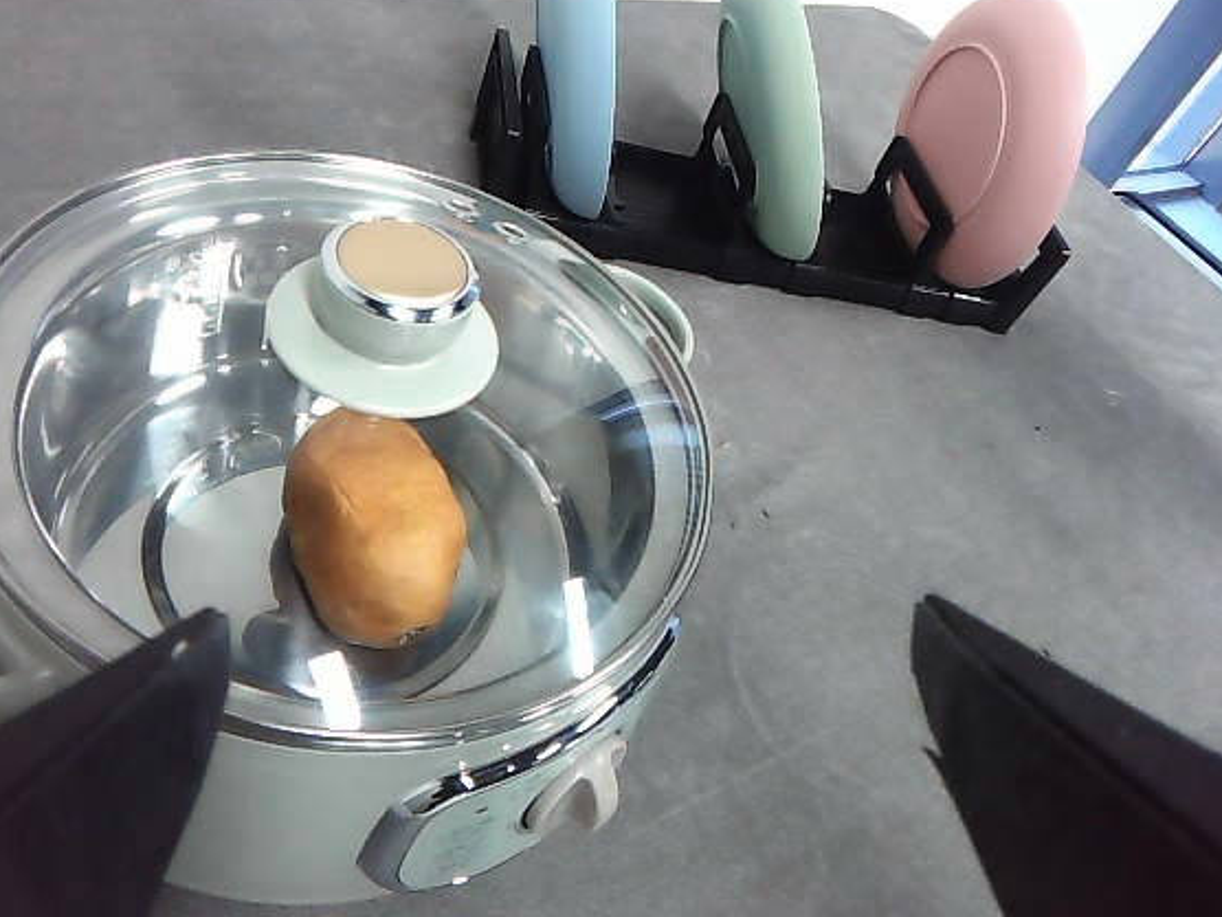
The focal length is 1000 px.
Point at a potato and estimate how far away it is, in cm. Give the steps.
Position in the image: (374, 520)
Endpoints: (324, 418), (420, 630)
Span in the image = √((420 - 324)² + (630 - 418)²) = 233 px
Actual span ≈ 8.4 cm
Depth = focal length × actual span / span in the image = 1000 × 8.4 / 233 = 36.1 cm
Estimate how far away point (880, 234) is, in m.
0.763
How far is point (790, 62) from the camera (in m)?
0.572
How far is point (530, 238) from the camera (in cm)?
40.5
